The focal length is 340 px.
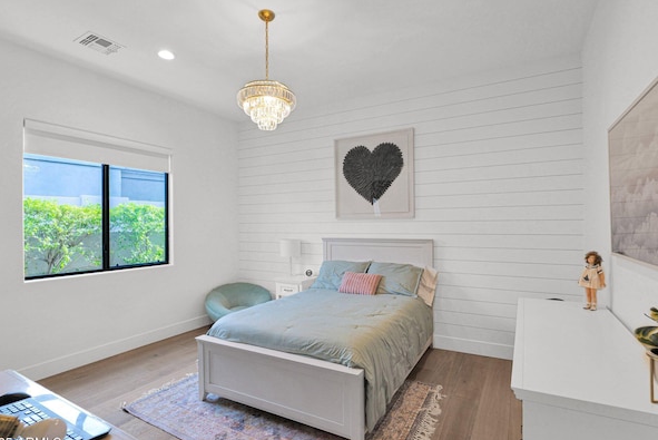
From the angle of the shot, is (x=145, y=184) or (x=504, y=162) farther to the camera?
(x=145, y=184)

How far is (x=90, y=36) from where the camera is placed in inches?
110

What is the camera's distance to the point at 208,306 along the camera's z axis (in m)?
4.24

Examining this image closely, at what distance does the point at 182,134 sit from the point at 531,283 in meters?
4.28

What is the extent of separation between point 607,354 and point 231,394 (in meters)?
2.28

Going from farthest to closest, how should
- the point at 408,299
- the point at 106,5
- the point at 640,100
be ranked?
the point at 408,299 > the point at 106,5 > the point at 640,100

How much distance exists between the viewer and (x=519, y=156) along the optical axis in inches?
127

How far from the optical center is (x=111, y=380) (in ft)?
9.79

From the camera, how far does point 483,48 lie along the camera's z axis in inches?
117

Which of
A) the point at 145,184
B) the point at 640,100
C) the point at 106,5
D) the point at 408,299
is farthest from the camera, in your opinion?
the point at 145,184

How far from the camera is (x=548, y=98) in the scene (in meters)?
3.11

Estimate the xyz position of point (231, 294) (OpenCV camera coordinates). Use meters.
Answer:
(-1.33, 1.02, 4.63)

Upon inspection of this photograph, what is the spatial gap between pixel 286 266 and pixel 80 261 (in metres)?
2.27

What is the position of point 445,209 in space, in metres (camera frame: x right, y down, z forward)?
(1.25, -0.10, 3.57)

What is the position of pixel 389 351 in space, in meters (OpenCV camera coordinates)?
(0.42, 0.92, 2.35)

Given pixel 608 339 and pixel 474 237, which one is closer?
pixel 608 339

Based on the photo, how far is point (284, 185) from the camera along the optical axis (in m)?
4.66

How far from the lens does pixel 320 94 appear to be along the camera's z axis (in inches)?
158

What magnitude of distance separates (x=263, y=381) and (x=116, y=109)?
125 inches

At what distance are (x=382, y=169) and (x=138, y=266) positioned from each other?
3.00 metres

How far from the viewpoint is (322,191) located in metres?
4.34

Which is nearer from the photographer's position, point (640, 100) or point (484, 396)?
point (640, 100)

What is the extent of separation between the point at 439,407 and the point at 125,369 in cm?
284
